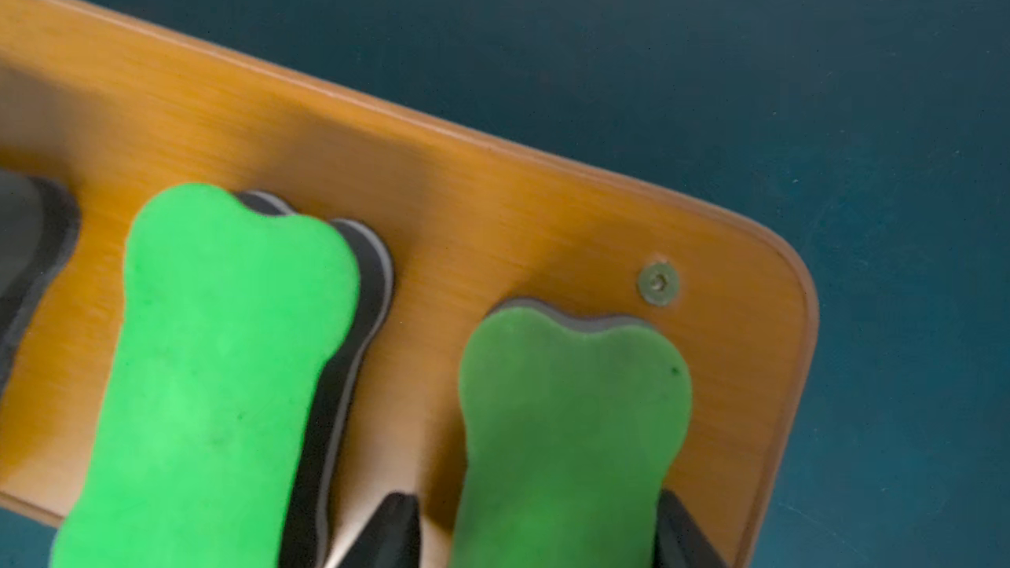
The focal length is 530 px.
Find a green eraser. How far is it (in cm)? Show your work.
Position in the image: (575, 394)
Edge pixels: (460, 503), (653, 532)
Size in pixels = sqrt((653 - 460)**2 + (532 - 503)**2) = 195 px
Physical size ~ 2.9 cm
Depth = focal length * physical size / size in pixels = 530 * 2.9 / 195 = 7.9 cm
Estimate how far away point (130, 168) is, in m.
0.11
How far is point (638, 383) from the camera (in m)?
0.08
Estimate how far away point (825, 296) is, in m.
0.24
